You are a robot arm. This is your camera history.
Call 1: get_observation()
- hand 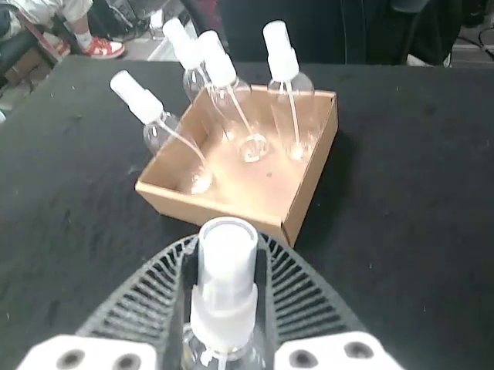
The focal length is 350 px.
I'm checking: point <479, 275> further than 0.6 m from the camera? no
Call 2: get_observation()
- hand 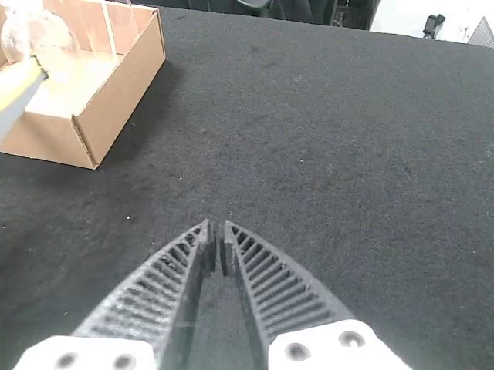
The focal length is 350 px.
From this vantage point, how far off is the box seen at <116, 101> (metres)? Somewhere near 0.272 m.
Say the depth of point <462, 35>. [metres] Estimated at 1.470 m.
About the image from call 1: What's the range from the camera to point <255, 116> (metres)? 0.355 m from the camera.
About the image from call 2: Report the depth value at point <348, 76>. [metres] About 0.337 m.
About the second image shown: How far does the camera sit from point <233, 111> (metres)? I'd say 0.301 m.
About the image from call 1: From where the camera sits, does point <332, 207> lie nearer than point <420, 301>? no
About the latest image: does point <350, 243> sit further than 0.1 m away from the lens yes
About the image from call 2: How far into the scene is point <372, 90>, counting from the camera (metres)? About 0.324 m from the camera.
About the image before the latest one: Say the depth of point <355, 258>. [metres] Depth: 0.282 m.
